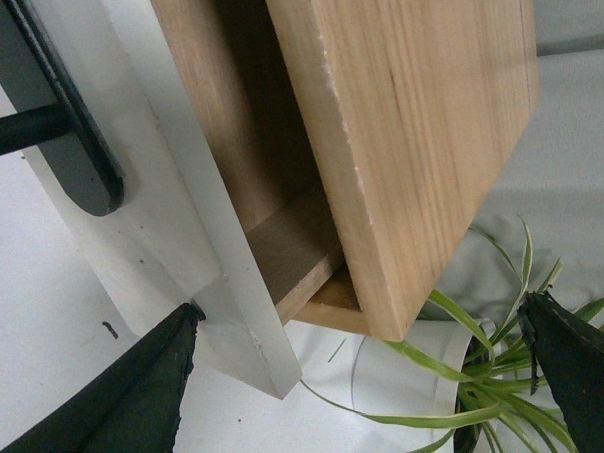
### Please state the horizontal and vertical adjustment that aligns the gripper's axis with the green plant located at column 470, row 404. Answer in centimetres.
Right: 14.6 centimetres, then down: 28.0 centimetres.

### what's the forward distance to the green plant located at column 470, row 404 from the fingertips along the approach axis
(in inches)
6.5 inches.

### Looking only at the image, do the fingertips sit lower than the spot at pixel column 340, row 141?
Yes.

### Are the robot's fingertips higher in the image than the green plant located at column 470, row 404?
Yes.

